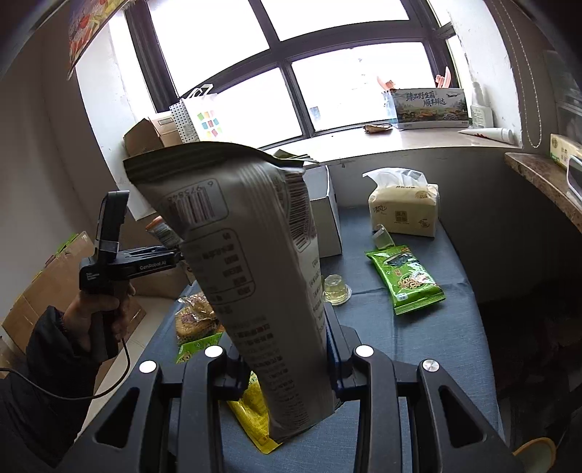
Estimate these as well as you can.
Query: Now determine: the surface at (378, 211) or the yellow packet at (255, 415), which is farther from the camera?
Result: The surface at (378, 211), I'd say.
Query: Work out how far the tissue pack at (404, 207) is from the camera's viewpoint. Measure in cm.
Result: 36.4 centimeters.
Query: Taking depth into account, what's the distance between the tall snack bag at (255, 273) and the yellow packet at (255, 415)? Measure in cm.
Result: Looks like 23.8 centimeters.
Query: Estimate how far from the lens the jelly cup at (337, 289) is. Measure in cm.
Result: Looks like 32.4 centimeters.
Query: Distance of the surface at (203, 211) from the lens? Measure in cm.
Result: Depth: 5.2 centimeters.
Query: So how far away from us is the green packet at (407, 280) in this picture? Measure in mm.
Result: About 288 millimeters from the camera.
